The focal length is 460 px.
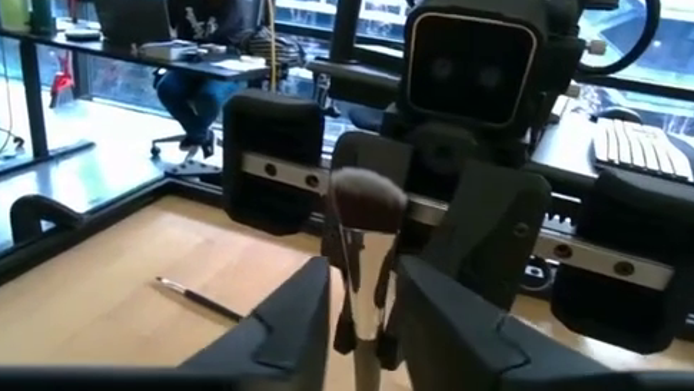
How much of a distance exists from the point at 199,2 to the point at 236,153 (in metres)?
2.327

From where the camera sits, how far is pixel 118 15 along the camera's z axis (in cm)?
194.6

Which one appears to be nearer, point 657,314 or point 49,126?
point 657,314

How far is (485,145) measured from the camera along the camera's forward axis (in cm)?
19.1

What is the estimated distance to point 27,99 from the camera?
2.393m

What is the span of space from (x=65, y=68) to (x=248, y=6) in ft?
6.320

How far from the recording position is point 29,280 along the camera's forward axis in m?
0.392

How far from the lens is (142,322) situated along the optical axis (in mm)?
371

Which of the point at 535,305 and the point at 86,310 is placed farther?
the point at 535,305

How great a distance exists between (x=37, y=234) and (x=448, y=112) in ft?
1.433

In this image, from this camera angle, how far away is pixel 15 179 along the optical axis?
2.285 meters

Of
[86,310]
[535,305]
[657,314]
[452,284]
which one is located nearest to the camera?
[452,284]

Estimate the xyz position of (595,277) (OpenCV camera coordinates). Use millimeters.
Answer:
(101, 33, 193)

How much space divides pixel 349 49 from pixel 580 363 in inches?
34.52

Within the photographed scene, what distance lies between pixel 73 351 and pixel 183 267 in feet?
0.443

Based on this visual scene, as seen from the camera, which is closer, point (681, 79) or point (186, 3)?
point (186, 3)

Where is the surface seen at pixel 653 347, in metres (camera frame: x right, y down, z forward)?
(0.113, 0.056, 0.175)

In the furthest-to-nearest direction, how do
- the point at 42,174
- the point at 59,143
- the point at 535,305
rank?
1. the point at 59,143
2. the point at 42,174
3. the point at 535,305

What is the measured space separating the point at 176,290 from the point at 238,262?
74mm

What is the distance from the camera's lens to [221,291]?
42.7 centimetres

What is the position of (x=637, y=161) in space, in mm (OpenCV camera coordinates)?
(458, -54, 752)

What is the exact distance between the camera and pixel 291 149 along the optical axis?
21.2 centimetres

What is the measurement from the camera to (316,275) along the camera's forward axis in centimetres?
9.2
